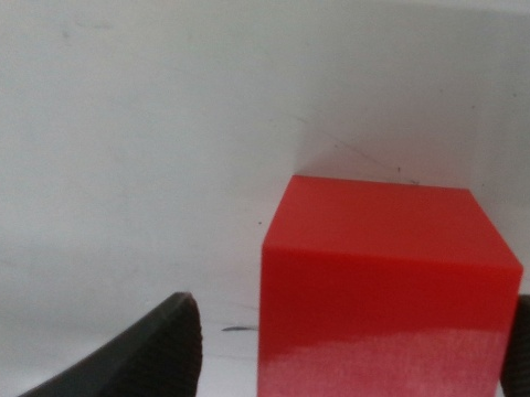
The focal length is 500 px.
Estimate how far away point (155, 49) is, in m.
0.143
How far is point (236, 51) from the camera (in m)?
0.142
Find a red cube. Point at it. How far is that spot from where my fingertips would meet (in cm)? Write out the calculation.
Where the fingertips would meet: at (351, 330), depth ≈ 11.9 cm
Red cube: at (388, 275), depth ≈ 10.2 cm
Ahead = object depth - fingertip depth = 10.2 - 11.9 = -1.7 cm
Right of the fingertips ≈ 0.7 cm
Down from the fingertips ≈ -1.6 cm
Straight-line distance = √(ahead² + right² + down²) = √((-1.7)² + 0.7² + (-1.6)²) = 2.4 cm
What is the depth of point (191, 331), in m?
0.113
